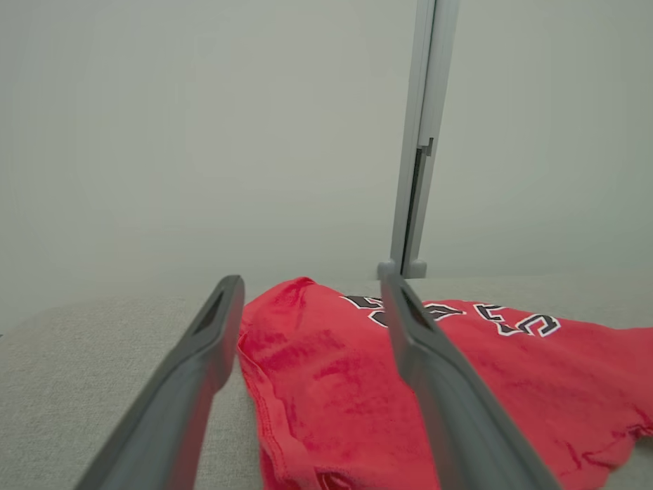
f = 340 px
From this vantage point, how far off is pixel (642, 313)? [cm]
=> 37.5 cm.
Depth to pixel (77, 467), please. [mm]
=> 210 mm.
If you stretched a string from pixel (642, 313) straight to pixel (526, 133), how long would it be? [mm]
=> 431 mm.
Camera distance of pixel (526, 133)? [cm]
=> 68.7 cm.
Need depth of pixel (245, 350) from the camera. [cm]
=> 29.1 cm.
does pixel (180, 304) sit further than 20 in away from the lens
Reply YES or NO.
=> NO.
